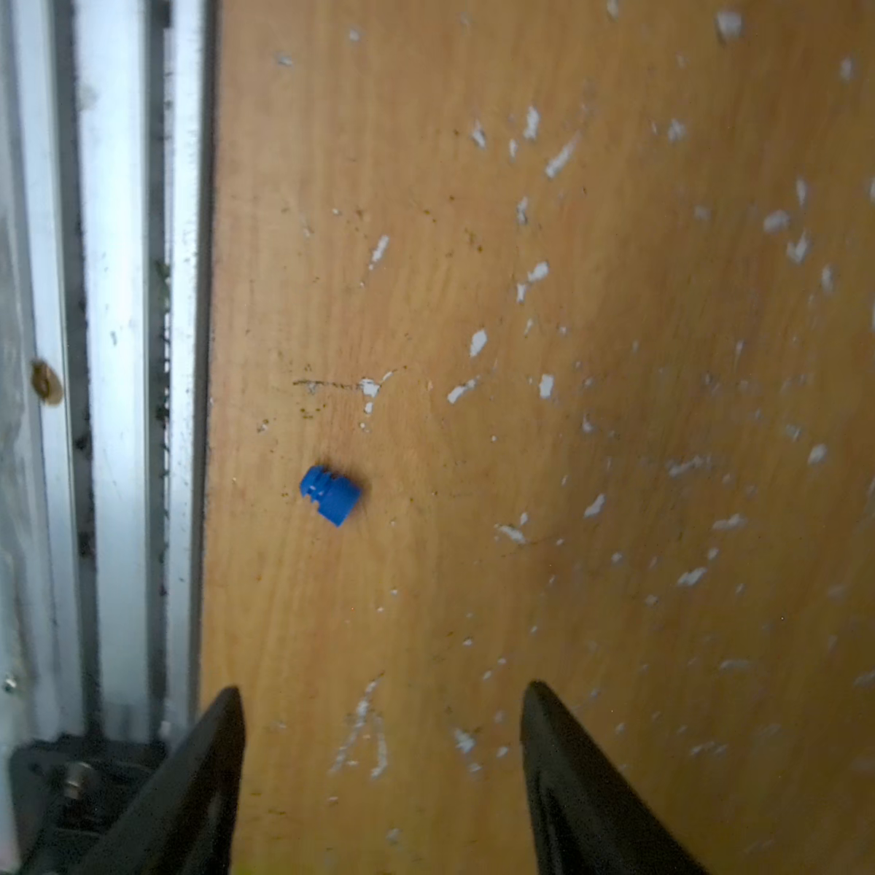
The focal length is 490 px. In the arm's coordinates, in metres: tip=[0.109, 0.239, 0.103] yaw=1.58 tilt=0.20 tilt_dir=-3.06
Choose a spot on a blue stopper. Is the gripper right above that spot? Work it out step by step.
Blue stopper: pixel (325, 487)
Spot straight below the gripper: (377, 499)
Offset right in the picture ~ -0.020 m
Offset up in the picture ~ 0.006 m
Picture right, in the arm's axes = (cos(yaw), sin(yaw)) = (cos(1.58), sin(1.58)) = (-0.009, 1.000)
Picture up, in the arm's axes = (-sin(yaw), cos(yaw)) = (-1.000, -0.009)
Move = offset right * picture right + offset up * picture up = -0.020 * (-0.009, 1.000) + 0.006 * (-1.000, -0.009) = (-0.006, -0.020) m
Target = tip + move = (0.109, 0.239) + (-0.006, -0.020) = (0.103, 0.219) m
Length of the move = sqrt((-0.006)**2 + (-0.020)**2) = 0.021 m
Lined up (within 0.02 m)? 0.021 >= 0.02, so no
